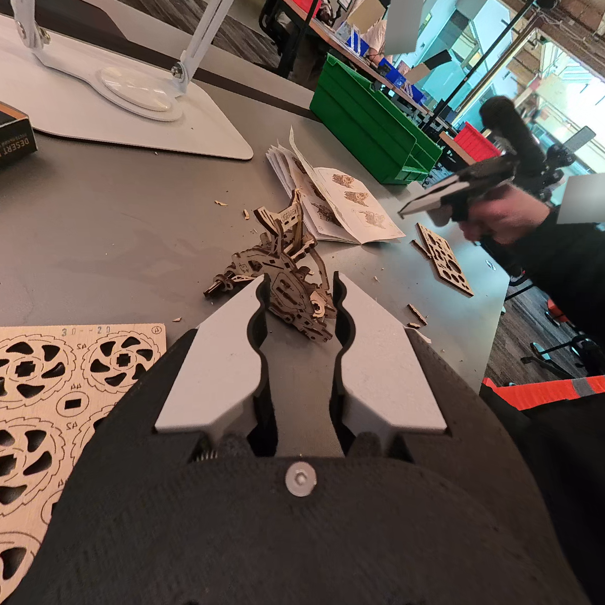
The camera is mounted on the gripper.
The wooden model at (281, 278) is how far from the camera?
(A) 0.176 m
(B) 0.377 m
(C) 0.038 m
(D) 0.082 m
A
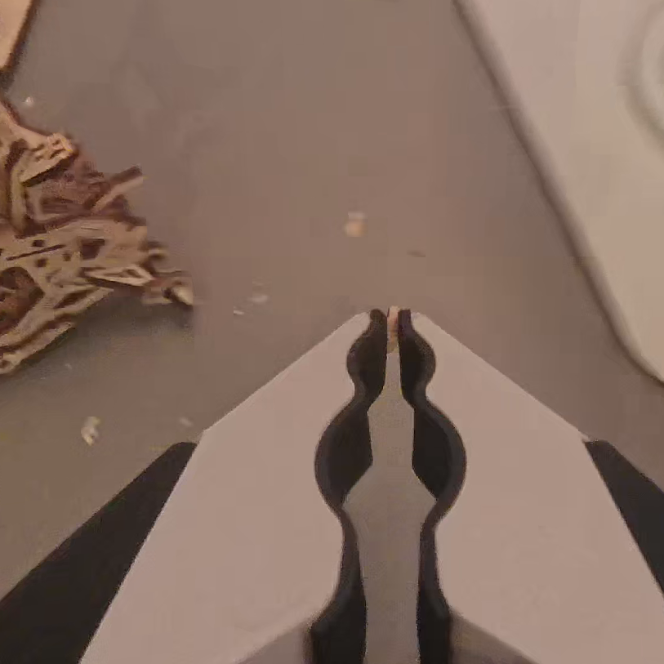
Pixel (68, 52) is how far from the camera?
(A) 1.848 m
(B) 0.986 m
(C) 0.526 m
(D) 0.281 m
D
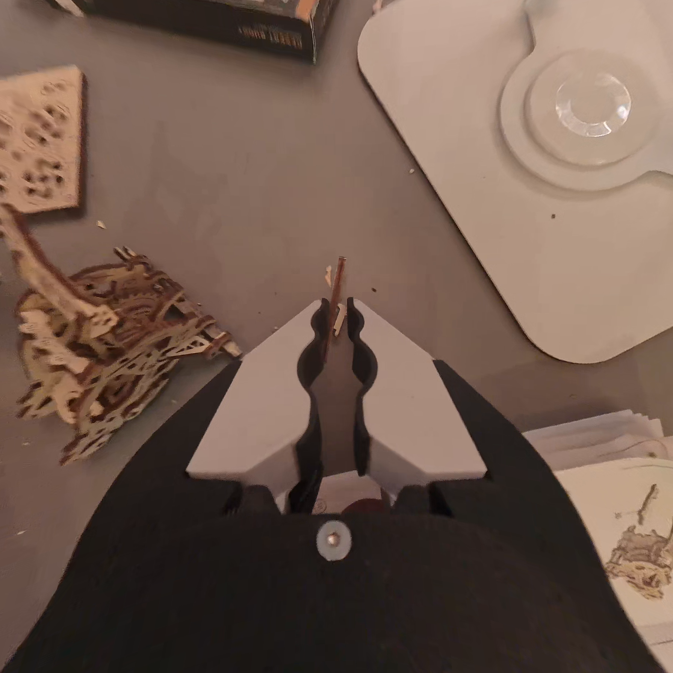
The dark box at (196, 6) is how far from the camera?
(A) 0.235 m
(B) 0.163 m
B
